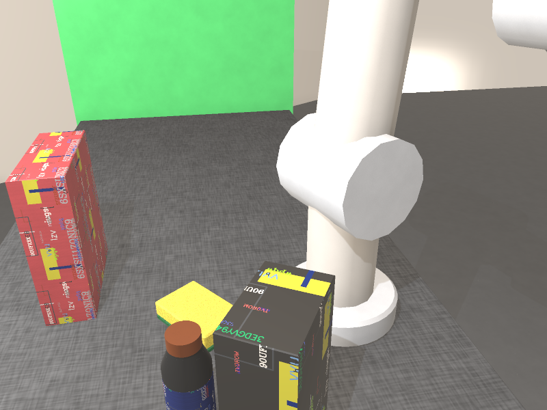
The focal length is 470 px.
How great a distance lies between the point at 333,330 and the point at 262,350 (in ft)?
0.732

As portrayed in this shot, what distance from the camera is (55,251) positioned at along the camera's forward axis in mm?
520

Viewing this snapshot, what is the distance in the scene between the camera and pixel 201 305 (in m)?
0.553

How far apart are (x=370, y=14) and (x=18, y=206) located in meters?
0.395

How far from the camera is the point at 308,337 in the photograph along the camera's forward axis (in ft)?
1.031

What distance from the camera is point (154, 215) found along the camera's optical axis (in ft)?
2.658

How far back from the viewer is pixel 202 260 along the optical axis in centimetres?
68.6

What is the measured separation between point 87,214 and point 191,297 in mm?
165

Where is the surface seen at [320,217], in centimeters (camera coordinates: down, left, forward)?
(1.3, -4.9, 49.7)

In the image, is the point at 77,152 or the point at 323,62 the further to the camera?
the point at 77,152

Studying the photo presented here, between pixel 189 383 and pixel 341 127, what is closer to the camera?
pixel 189 383

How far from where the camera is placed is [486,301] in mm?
1926

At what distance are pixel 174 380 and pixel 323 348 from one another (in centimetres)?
12.5

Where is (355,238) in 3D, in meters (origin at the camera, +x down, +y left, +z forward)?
(0.036, -0.087, 0.494)

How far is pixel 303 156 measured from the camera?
0.481 m

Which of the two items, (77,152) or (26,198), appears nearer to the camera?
(26,198)

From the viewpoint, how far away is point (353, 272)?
0.514 m
